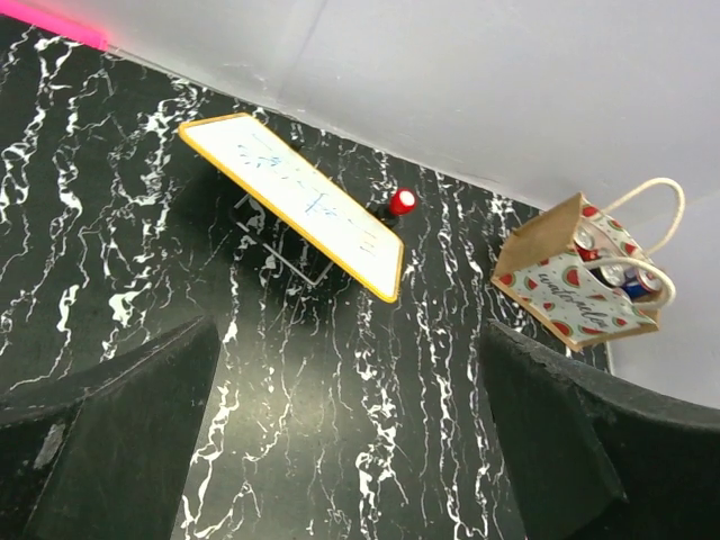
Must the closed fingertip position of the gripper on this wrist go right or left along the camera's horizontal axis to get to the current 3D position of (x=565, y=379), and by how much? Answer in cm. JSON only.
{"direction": "right", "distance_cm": 4.7}

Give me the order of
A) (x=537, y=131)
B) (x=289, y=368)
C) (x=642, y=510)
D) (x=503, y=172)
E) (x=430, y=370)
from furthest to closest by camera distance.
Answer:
(x=503, y=172) > (x=537, y=131) > (x=430, y=370) > (x=289, y=368) > (x=642, y=510)

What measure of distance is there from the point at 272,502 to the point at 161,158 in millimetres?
446

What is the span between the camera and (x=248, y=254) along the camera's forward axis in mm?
582

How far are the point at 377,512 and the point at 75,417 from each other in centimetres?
54.7

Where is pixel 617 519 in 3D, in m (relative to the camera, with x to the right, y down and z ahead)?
(0.044, 0.041, 0.072)

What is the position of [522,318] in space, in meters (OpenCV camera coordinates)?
(0.301, 0.081, 0.775)

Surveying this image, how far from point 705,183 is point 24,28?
1.116m

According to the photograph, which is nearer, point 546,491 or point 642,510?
point 642,510

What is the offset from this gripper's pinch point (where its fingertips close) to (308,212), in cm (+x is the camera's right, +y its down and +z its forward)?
(-4.8, -9.0, 36.5)

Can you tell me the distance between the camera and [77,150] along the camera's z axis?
0.528 metres

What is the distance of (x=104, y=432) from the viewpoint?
0.082m

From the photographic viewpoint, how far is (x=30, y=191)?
1.605 feet

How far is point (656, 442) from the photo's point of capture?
62 millimetres

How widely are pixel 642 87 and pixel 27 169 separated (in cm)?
82.0

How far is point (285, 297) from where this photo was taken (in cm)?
58.6

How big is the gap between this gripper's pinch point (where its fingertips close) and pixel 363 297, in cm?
49.3

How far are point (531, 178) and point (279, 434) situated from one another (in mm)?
645

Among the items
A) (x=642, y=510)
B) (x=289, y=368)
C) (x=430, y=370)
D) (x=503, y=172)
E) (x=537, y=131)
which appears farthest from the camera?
(x=503, y=172)

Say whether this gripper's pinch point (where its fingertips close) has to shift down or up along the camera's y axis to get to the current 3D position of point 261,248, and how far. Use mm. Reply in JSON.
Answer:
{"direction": "up", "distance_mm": 52}

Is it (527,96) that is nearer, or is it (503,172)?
(527,96)

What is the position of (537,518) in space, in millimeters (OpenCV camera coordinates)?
(43, 57, 102)

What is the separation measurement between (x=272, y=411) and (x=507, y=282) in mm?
462

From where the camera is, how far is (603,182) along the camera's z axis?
0.833 meters

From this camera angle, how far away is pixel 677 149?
2.429 feet

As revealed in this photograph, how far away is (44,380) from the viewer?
43.6cm

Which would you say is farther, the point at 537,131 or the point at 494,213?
the point at 494,213
